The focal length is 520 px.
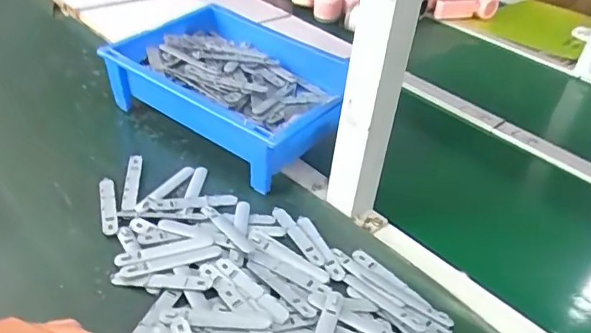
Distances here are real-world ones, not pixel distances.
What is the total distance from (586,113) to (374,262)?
2.454 feet

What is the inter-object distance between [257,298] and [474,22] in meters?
0.979

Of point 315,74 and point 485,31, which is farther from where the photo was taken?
point 485,31

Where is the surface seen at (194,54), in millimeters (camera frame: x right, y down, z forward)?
(-147, -161, 747)

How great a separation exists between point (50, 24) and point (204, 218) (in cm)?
61.8

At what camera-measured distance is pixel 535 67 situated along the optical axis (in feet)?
3.437

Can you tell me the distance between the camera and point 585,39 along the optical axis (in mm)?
1057

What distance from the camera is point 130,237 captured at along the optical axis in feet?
1.738

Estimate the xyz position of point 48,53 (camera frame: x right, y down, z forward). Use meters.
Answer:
(-0.406, -0.186, 0.850)

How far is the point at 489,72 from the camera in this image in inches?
46.58

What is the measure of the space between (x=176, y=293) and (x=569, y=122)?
971 mm

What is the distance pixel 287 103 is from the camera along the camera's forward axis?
701 mm

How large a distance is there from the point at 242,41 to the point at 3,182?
1.248ft

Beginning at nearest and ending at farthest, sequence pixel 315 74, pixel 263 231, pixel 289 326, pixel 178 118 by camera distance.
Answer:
pixel 289 326, pixel 263 231, pixel 178 118, pixel 315 74

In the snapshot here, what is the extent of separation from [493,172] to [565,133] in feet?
1.079

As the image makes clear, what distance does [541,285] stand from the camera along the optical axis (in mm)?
1159

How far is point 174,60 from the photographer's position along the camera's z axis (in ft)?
2.350

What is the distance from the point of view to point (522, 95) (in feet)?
3.831

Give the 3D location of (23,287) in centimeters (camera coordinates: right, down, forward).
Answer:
(-24.9, 11.0, 47.2)

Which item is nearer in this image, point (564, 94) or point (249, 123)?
point (249, 123)

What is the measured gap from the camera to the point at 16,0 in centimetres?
102.7

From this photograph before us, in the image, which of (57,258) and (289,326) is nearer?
(289,326)

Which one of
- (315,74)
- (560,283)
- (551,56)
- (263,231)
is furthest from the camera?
(560,283)
